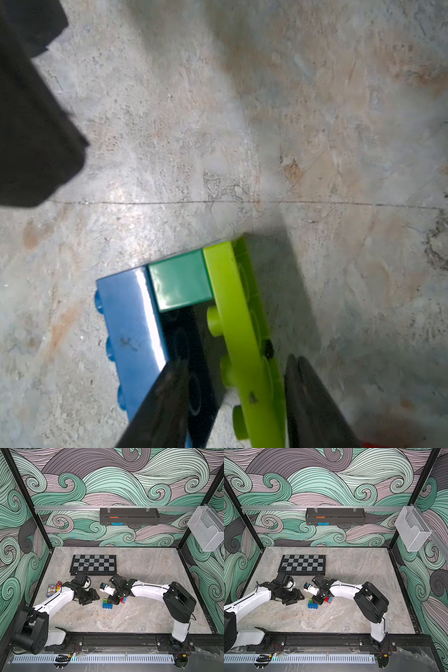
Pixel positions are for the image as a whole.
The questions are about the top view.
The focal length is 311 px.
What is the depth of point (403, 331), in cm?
11.5
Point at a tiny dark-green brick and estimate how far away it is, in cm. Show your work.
Pixel: (180, 284)
Opposite edges: (152, 288), (208, 273)
Size in pixels = √((208 - 152)² + (288 - 273)²) = 58 px
True size ≈ 2.0 cm
Distance = focal length · true size / size in pixels = 311 · 2.0 / 58 = 10.7 cm
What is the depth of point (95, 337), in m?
0.135
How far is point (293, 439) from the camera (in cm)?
8.7
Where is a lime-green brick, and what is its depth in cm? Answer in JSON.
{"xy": [246, 307], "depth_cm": 9.8}
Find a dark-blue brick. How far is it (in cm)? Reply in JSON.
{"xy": [126, 331], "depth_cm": 10.5}
